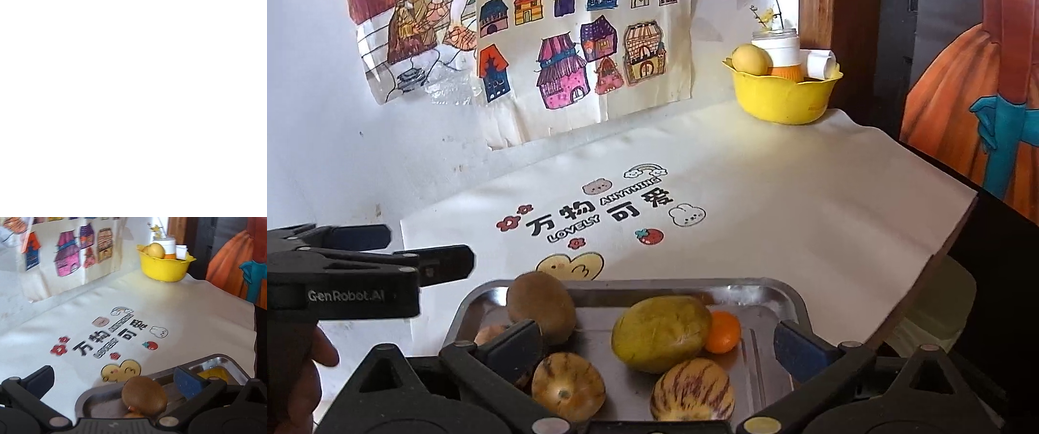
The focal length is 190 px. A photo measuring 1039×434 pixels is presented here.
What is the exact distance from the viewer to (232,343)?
41.4 centimetres

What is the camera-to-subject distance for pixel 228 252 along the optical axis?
79.9 centimetres

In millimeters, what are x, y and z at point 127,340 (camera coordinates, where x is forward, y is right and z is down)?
(387, -13, 30)

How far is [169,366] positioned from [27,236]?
376 millimetres

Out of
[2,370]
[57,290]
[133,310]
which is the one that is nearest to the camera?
[2,370]

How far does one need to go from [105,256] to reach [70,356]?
341mm

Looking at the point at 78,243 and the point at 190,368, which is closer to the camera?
the point at 190,368

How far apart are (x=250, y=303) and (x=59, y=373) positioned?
692 millimetres

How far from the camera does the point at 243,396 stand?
7.3cm

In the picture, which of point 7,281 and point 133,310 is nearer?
point 7,281

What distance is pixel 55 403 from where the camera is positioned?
243mm

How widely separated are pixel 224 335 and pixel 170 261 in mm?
291

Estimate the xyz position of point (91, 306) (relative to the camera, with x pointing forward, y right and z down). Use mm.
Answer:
(478, -109, -51)

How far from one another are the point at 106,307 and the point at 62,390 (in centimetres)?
26.4

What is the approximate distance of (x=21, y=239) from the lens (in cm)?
29.7

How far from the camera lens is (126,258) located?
2.145 feet

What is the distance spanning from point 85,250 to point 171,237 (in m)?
0.320

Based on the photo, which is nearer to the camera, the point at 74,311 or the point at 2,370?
the point at 2,370

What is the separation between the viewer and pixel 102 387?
0.257 metres

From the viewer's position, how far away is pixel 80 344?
0.356m

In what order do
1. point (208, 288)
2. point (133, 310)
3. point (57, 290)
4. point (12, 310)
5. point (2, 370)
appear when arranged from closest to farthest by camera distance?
1. point (2, 370)
2. point (12, 310)
3. point (57, 290)
4. point (133, 310)
5. point (208, 288)

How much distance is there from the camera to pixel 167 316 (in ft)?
1.576

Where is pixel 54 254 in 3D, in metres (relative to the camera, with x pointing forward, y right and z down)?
(0.386, -0.180, -0.166)
